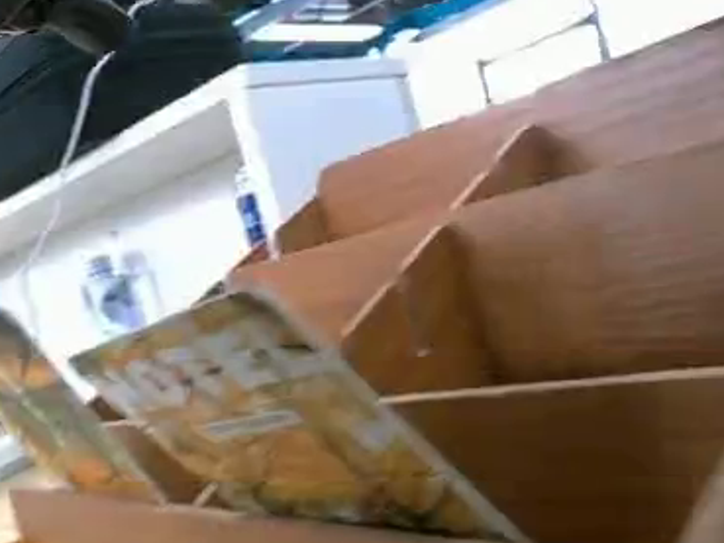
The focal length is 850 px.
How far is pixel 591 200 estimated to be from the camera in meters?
0.200

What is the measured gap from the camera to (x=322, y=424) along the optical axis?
0.387 ft

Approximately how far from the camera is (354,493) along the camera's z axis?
0.126 meters

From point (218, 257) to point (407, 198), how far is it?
569 millimetres

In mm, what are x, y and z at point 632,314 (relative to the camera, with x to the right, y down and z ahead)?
(61, 10, 201)

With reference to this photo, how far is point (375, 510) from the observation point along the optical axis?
0.418 ft

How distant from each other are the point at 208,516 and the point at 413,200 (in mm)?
161

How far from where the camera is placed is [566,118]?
250 millimetres

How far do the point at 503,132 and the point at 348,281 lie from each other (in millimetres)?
66

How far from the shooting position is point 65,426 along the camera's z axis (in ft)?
0.582

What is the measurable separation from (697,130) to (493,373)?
0.080m

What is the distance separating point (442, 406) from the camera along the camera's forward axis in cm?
15.2

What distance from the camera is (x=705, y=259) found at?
0.188 meters

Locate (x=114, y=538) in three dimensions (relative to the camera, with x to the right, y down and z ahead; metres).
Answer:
(-0.057, 0.061, 0.186)
